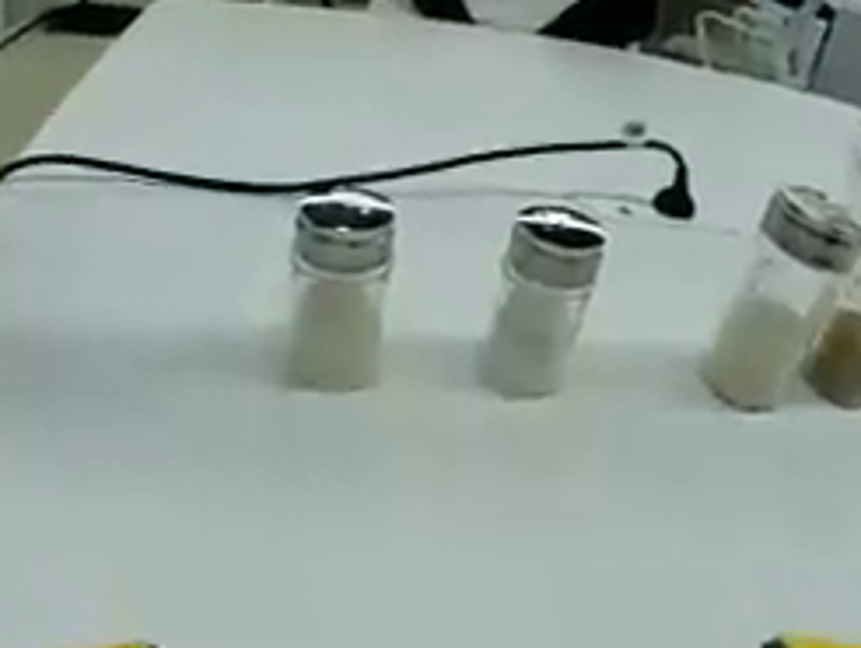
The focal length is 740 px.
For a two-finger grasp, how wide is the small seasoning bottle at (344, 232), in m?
0.039 m.

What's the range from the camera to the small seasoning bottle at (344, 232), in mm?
307 mm.

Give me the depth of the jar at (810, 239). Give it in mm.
346 mm.

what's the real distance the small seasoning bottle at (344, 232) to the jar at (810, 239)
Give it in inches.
9.0 in.

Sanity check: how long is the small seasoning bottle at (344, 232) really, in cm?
9.5 cm.

